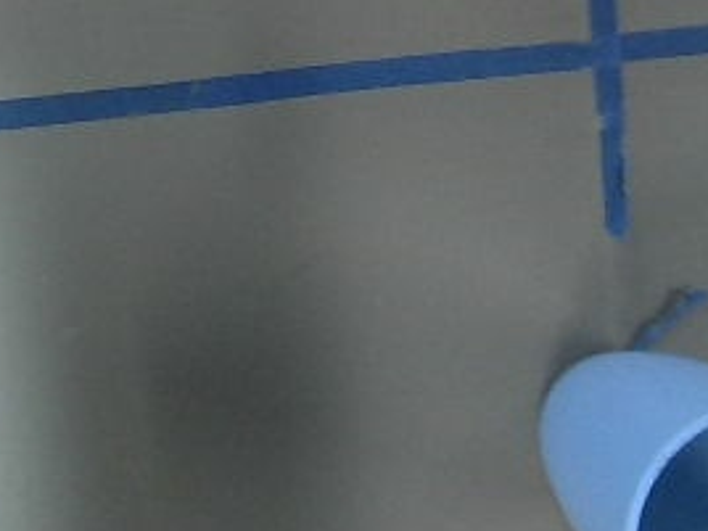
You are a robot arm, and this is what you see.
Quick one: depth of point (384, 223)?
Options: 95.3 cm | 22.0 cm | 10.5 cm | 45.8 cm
45.8 cm
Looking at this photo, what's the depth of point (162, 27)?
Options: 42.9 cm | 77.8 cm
42.9 cm
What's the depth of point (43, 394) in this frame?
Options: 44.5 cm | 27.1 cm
44.5 cm
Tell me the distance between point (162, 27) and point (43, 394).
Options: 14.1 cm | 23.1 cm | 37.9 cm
14.1 cm
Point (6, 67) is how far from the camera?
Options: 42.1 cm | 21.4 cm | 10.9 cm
42.1 cm
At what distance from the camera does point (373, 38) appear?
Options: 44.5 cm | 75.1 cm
44.5 cm
